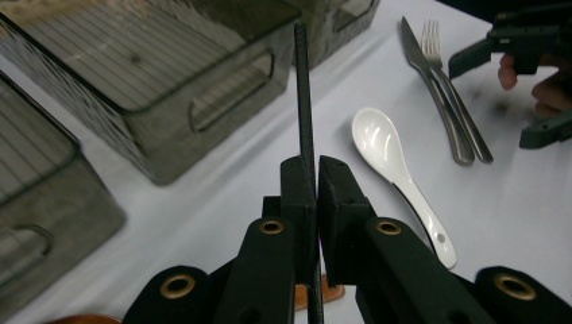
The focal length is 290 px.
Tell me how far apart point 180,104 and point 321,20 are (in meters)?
0.16

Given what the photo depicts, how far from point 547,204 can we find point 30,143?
0.41m

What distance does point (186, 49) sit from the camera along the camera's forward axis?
0.960 feet

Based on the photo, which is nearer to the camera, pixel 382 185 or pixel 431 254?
pixel 431 254

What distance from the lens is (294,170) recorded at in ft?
0.31

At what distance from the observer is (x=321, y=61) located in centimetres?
30.8

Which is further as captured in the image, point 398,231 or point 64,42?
point 64,42

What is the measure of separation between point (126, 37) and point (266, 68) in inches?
6.68

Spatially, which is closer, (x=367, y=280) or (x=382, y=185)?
(x=367, y=280)

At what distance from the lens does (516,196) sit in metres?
0.24

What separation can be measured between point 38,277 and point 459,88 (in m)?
0.39

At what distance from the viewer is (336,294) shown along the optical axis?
177mm

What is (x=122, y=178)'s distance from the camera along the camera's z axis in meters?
0.20

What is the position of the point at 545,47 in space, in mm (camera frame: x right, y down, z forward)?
(212, -92, 235)

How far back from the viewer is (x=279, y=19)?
0.25 metres

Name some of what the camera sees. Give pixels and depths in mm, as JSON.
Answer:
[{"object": "white ceramic spoon", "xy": [397, 162], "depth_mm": 234}, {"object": "thin black chopstick", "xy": [304, 95], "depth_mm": 118}]

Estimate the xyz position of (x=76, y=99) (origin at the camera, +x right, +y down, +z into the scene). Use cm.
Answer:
(-13.1, -3.9, 18.3)

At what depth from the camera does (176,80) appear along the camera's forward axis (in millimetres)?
266
